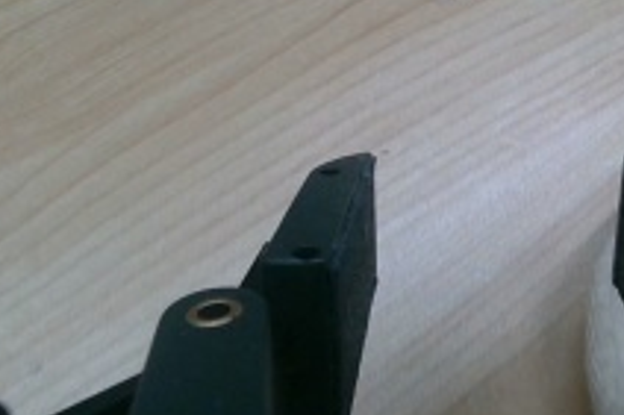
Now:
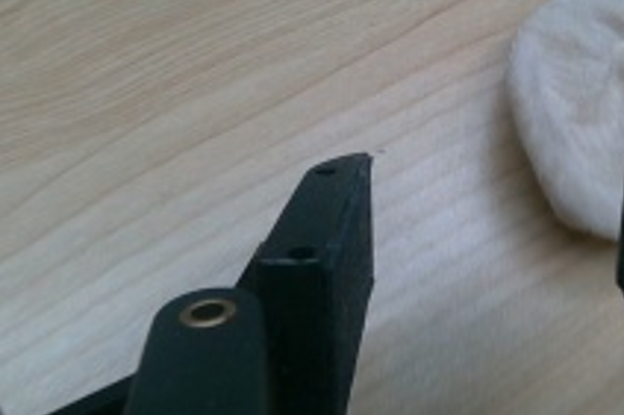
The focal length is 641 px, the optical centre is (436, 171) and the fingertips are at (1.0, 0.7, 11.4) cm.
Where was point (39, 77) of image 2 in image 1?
[24, 93]
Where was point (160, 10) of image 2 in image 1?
[119, 29]
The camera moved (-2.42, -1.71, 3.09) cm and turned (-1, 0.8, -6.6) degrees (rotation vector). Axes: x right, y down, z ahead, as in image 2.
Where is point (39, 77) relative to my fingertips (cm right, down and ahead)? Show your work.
In image 1: (24, 93)
Lens distortion: small
With the camera's turn undone = (24, 93) rotated by (1, -0.8, 6.6) degrees = (23, 33)
Disparity in y = 33 - 77 = -44 px
Pixels from centre = 33 - 171 = -138 px
Depth = (focal length * move down - pixels from centre * move ahead) / disparity = (641 * (-1.71) - (-138) * 3.09) / (-44) = (-1096.11 - (-426.42)) / (-44) = -669.69 / (-44) = 15.2 cm
Right of the camera = (x - centre x) * depth / focal length = (39 - 436) * 15.2 / 641 = -9.4 cm
Down from the camera = (y - centre y) * depth / focal length = (77 - 171) * 15.2 / 641 = -2.2 cm
Offset = (right, down, depth) - fingertips = (-9.4, -2.2, 15.2) - (1.0, 0.7, 11.4) = (-10.4, -2.9, 3.8) cm
If I closed now, would that point be between the fingertips? no
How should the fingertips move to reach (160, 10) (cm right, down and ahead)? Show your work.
In image 1: (119, 29)
Lens distortion: small
With the camera's turn undone = (119, 29) rotated by (1, -0.8, 6.6) degrees = (126, -20)
Disparity in x = 126 - 160 = -34 px
Pixels from centre = 126 - 436 = -310 px
Depth = (focal length * move right - pixels from centre * move ahead) / disparity = (641 * (-2.42) - (-310) * 3.09) / (-34) = (-1551.22 - (-957.9)) / (-34) = -593.32 / (-34) = 17.5 cm
Right of the camera = (x - centre x) * depth / focal length = (160 - 436) * 17.5 / 641 = -7.5 cm
Down from the camera = (y - centre y) * depth / focal length = (10 - 171) * 17.5 / 641 = -4.4 cm
Offset = (right, down, depth) - fingertips = (-7.5, -4.4, 17.5) - (1.0, 0.7, 11.4) = (-8.5, -5.1, 6.1) cm
If I closed now, would that point be between the fingertips? no
